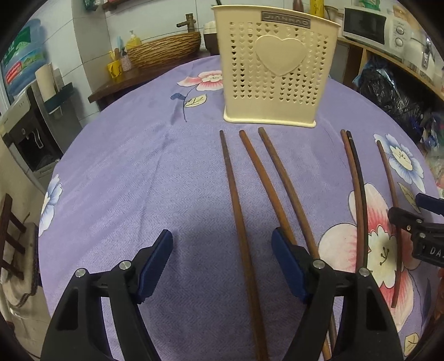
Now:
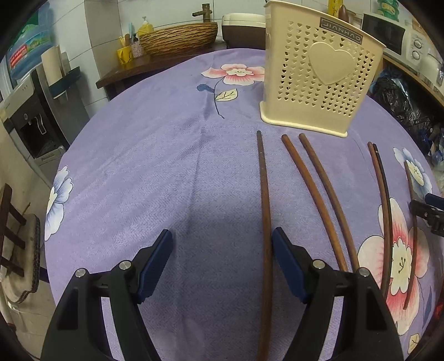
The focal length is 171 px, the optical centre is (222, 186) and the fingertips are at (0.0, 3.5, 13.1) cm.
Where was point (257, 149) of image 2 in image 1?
[214, 146]
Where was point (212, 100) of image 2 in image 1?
[181, 106]
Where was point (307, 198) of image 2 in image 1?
[257, 187]
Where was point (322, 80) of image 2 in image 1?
[274, 72]
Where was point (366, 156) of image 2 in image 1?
[338, 143]
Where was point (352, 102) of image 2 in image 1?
[312, 90]
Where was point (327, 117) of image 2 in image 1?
[289, 109]
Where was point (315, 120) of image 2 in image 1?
[276, 113]
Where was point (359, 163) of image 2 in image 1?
[328, 150]
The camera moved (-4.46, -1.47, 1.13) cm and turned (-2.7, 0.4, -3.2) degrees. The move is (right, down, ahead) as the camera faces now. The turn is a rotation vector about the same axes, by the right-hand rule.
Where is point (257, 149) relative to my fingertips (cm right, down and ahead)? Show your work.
Match in image 1: (214, 146)
Lens distortion: small
With the camera's turn undone = (214, 146) rotated by (2.7, -0.4, 3.2) degrees = (215, 137)
Parallax in x = 215 − 257 = -42 px
Pixels from centre = 215 − 222 = -7 px
Depth = (focal length × move right − pixels from centre × move ahead) ÷ parallax = (171 × (-4.46) − (-7) × 1.13) ÷ (-42) = (-762.66 − (-7.91)) ÷ (-42) = -754.75 ÷ (-42) = 18.0 cm
Right of the camera ≈ 3.9 cm
Down from the camera ≈ -4.1 cm
From the fingertips = (right, down, depth) − fingertips = (3.9, -4.1, 18.0) − (0.0, 3.5, 13.1) = (3.9, -7.6, 4.9) cm
If I closed now, would that point be between the fingertips? no
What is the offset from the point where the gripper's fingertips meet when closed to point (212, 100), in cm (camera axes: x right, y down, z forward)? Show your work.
Match in image 1: (181, 106)
Lens distortion: too large to triangulate
Depth by eye ≈ 23.2 cm
Right of the camera ≈ -1.5 cm
Down from the camera ≈ -12.9 cm
From the fingertips = (right, down, depth) − fingertips = (-1.5, -12.9, 23.2) − (0.0, 3.5, 13.1) = (-1.5, -16.4, 10.1) cm
If I closed now, would that point be between the fingertips? no
